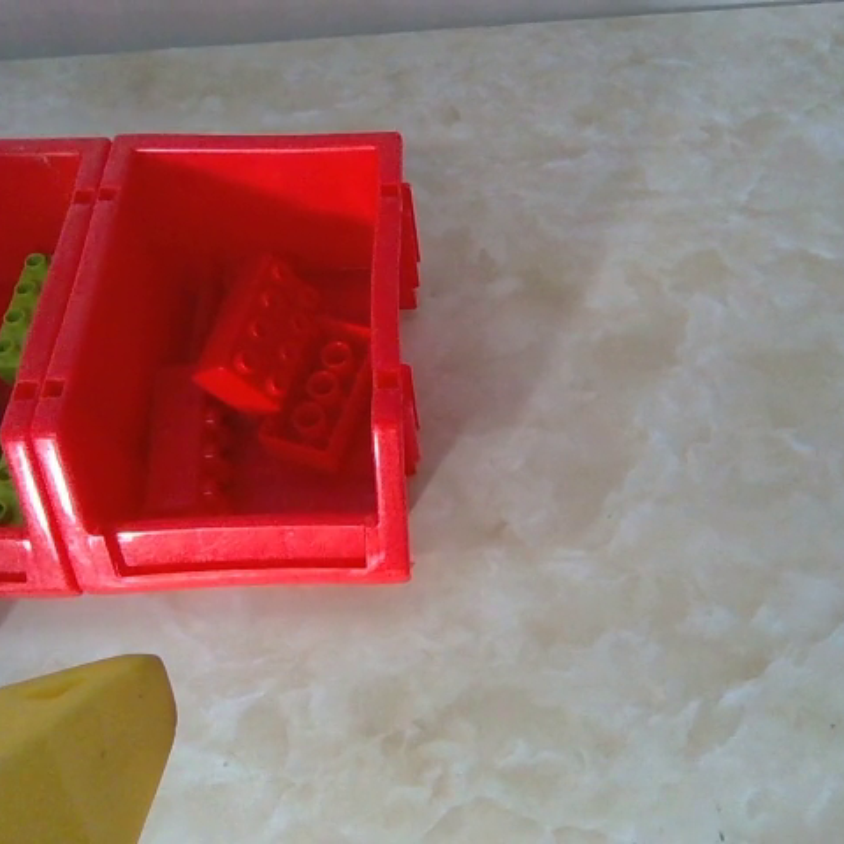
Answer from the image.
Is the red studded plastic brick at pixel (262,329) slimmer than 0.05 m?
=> Yes.
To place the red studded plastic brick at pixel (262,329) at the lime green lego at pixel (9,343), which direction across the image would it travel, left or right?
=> Left.
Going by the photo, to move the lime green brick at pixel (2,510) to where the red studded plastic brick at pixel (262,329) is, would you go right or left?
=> Right.
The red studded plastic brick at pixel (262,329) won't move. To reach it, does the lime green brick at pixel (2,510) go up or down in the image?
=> Up.
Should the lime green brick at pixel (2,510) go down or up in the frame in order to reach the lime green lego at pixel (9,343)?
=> Up.
